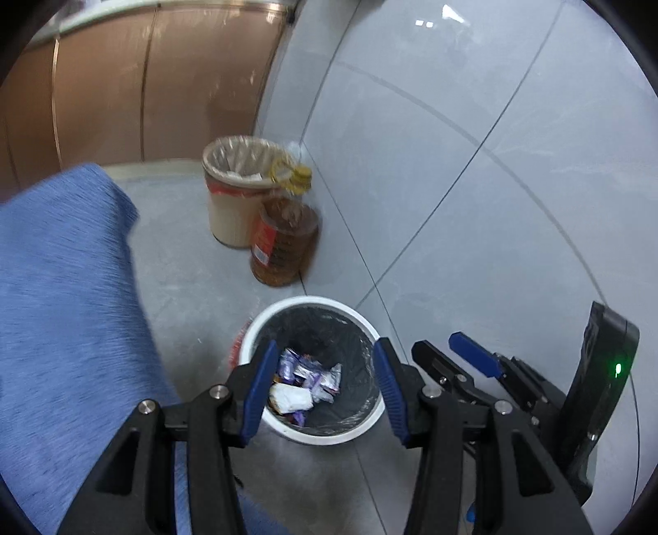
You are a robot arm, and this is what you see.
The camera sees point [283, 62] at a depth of 0.523 meters.
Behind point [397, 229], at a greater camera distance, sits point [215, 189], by 0.194 meters.
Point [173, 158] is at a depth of 0.806 meters.
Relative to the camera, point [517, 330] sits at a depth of 0.220 meters.
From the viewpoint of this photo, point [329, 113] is 0.589 meters away.
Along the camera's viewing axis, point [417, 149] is 0.339 meters out.
